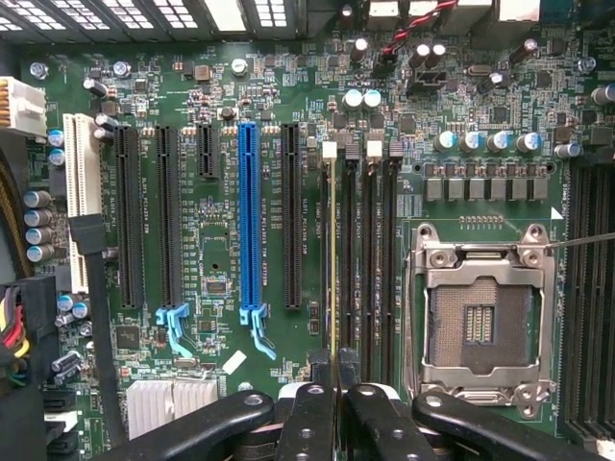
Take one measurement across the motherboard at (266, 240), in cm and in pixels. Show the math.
Physical span ≈ 27.2 cm
Opposite edges: (27, 253), (566, 225)
Span in pixels = √((566 − 27)² + (253 − 225)²) = 540 px
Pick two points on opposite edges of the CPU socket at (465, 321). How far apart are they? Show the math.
Physical span ≈ 7.7 cm
Opposite edges: (405, 321), (553, 321)
Span in pixels = 553 − 405 = 148 px
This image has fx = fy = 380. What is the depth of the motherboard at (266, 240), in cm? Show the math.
Distance = focal length × physical span ÷ span in pixels = 380 × 27.2 ÷ 540 = 19.1 cm
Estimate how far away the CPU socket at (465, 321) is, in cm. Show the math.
Distance = focal length × physical span ÷ span in pixels = 380 × 7.7 ÷ 148 = 19.8 cm
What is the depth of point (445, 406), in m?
0.094
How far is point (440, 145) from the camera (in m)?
0.183
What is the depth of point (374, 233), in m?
0.190
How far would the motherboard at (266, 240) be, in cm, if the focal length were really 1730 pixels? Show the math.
Distance = focal length × physical span ÷ span in pixels = 1730 × 27.2 ÷ 540 = 87.1 cm
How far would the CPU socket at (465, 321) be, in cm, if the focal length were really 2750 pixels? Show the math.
Distance = focal length × physical span ÷ span in pixels = 2750 × 7.7 ÷ 148 = 143.1 cm
